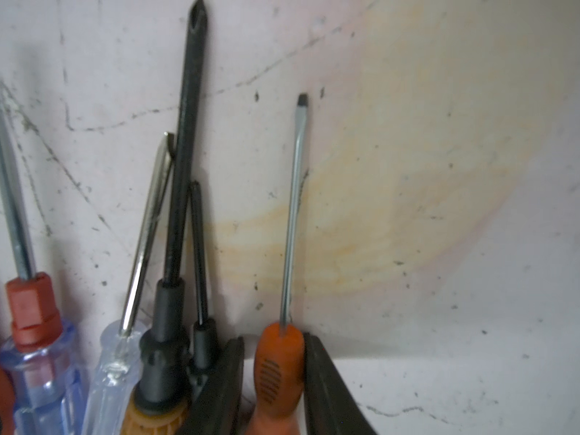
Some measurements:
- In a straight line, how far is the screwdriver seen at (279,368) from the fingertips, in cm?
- 1.5cm.
